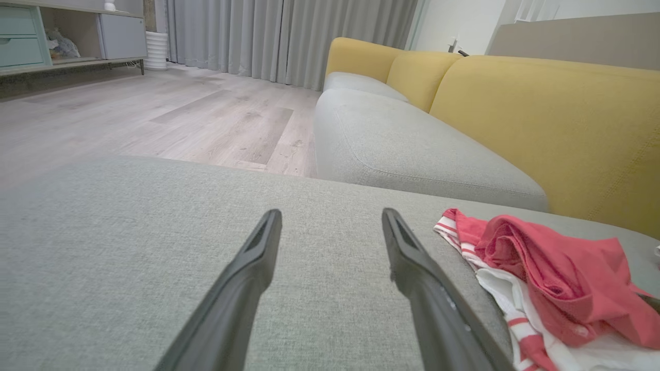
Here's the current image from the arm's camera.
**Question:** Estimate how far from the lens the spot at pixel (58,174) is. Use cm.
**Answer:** 27.6

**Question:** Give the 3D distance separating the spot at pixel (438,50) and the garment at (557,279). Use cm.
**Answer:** 256.8

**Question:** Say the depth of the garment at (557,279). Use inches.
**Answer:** 6.8

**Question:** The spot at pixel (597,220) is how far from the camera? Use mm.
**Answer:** 583

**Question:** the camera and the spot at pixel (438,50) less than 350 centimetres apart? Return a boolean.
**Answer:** true

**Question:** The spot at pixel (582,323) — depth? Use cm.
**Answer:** 15.1

